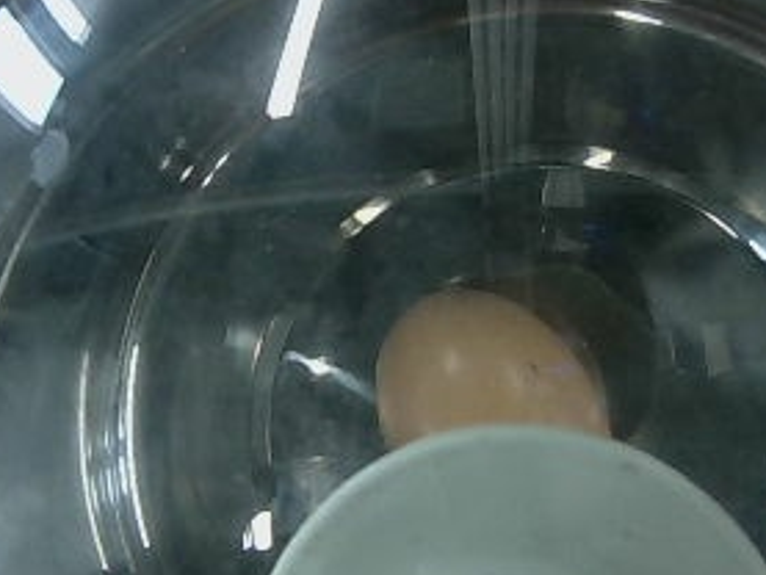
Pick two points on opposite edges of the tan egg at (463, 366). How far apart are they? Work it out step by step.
Physical span ≈ 4.3 cm
Opposite edges: (376, 371), (583, 360)
Span in the image = sqrt((583 - 376)^2 + (371 - 360)^2) = 207 px
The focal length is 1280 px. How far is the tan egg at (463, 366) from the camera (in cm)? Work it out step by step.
Distance = focal length * physical span / span in the image = 1280 * 4.3 / 207 = 26.6 cm
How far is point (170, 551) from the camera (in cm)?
26.9
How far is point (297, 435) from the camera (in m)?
0.280
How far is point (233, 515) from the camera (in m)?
0.276
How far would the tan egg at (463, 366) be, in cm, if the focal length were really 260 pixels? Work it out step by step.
Distance = focal length * physical span / span in the image = 260 * 4.3 / 207 = 5.4 cm
